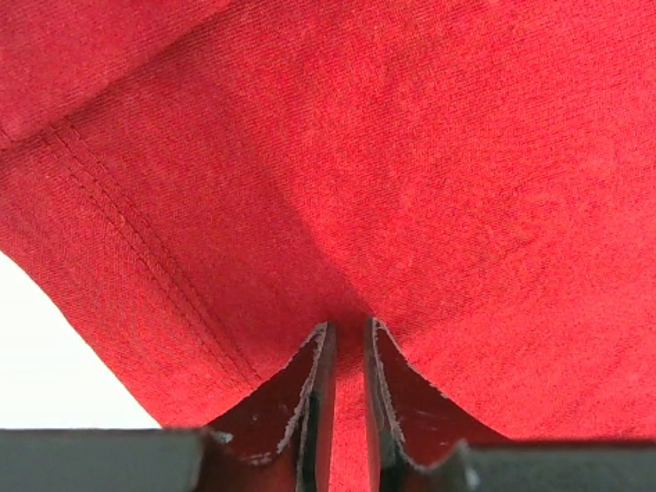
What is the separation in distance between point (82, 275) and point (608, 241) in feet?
0.45

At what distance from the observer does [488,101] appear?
126 mm

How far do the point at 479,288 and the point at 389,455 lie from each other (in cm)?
8.1

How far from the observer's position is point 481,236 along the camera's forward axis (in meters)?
0.14

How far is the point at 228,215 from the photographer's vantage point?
13.6cm

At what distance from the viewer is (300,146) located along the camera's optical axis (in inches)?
5.05

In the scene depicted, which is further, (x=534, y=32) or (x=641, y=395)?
(x=641, y=395)

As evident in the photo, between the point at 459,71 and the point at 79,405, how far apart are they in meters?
0.14

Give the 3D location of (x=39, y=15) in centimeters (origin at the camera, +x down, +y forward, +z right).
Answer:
(-4.5, 11.0, -5.6)

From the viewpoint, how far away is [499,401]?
0.540 ft

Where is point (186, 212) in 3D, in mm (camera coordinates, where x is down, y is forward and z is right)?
(-8, 135, -35)

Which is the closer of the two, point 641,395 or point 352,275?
point 352,275

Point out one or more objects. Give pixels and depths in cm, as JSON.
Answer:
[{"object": "crimson cloth", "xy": [456, 139], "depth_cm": 12.9}]

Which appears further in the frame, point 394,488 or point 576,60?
point 576,60

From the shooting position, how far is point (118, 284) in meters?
0.14

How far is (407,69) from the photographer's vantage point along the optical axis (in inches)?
4.83

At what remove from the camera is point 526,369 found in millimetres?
159
